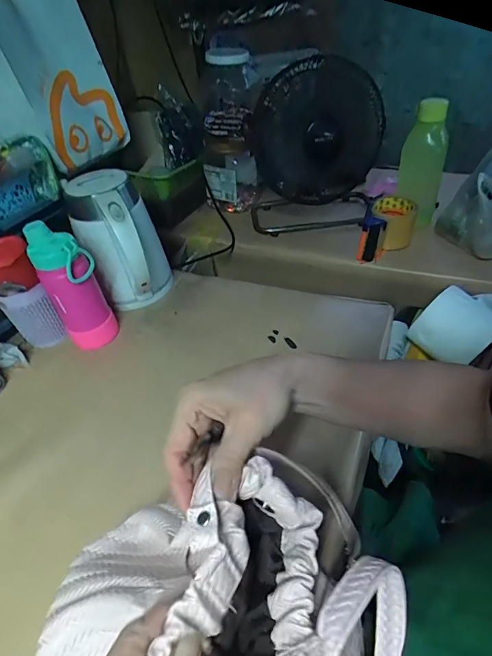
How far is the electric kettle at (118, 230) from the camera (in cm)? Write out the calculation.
Edges: (88, 172), (147, 305)
Physical size ~ 25.1 cm
Size in pixels = sqrt((147 - 88)**2 + (305 - 172)**2) = 145 px
Focal length ~ 390 px
Depth = focal length * physical size / size in pixels = 390 * 25.1 / 145 = 67.5 cm
